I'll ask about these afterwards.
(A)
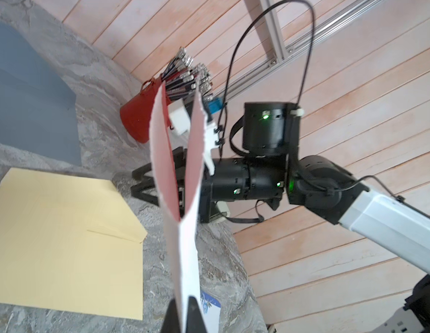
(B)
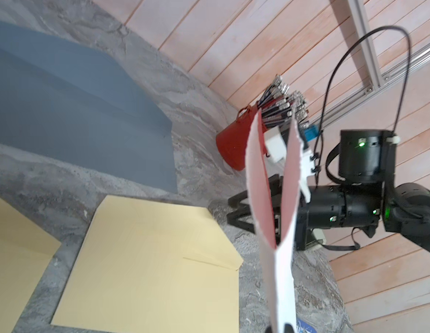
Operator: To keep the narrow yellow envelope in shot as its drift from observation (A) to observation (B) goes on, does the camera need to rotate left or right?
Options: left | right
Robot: right
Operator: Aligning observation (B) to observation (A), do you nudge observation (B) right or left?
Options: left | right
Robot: left
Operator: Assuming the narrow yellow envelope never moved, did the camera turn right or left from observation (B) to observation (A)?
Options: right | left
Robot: right
